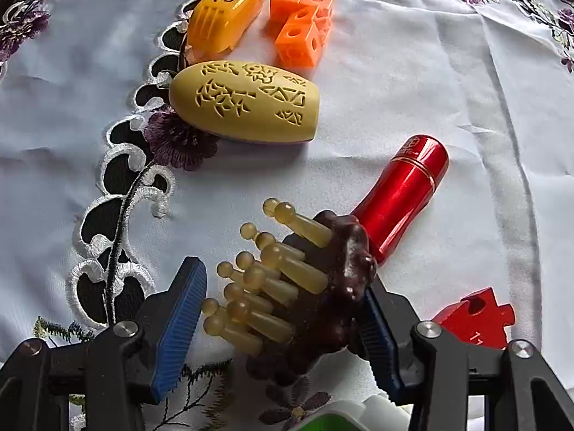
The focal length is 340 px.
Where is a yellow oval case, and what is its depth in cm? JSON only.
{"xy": [248, 101], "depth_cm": 15.0}
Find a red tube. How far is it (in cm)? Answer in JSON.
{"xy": [401, 194], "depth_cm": 13.8}
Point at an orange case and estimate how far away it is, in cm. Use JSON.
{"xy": [229, 11], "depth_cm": 17.5}
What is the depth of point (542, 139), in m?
0.186
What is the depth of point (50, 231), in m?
0.139
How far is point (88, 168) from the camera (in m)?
0.155
